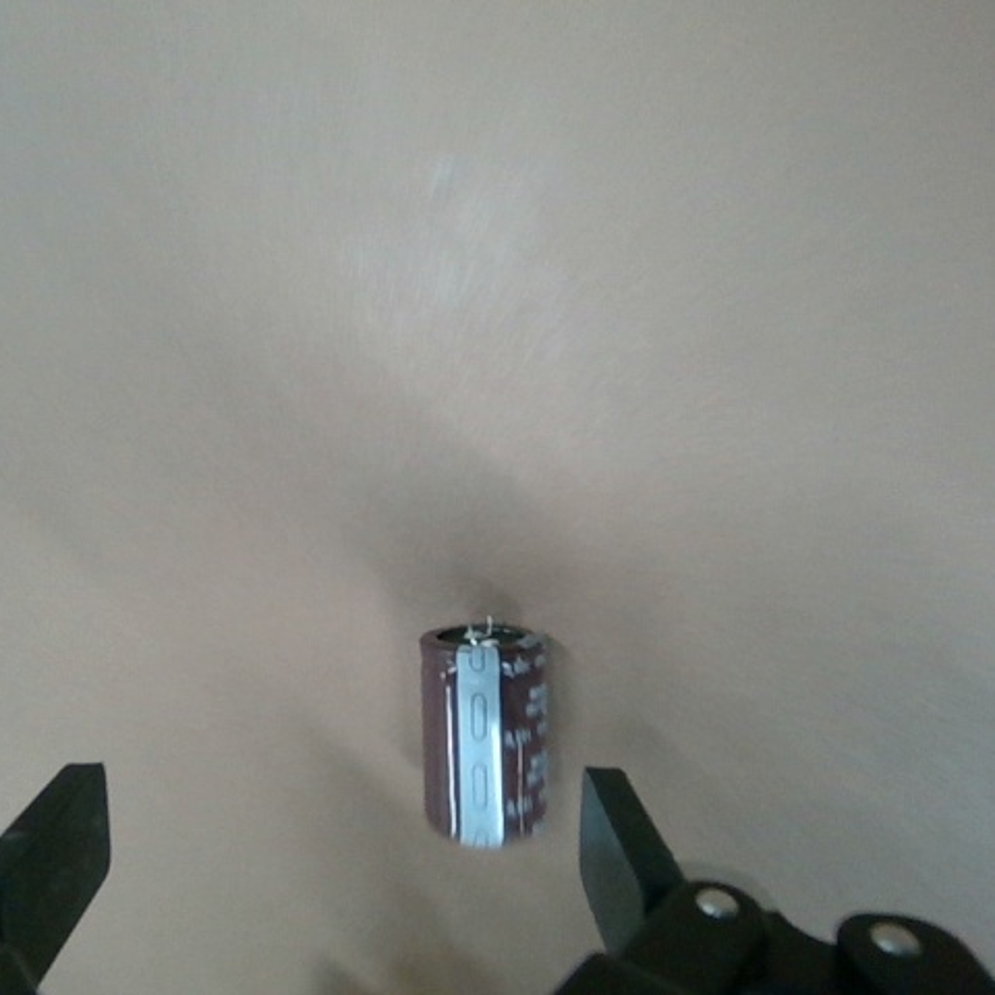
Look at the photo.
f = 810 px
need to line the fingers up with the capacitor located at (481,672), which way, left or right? Right.
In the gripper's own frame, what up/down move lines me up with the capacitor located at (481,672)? Up 2.3 cm.
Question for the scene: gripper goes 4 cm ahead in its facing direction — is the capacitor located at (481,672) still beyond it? Nope.
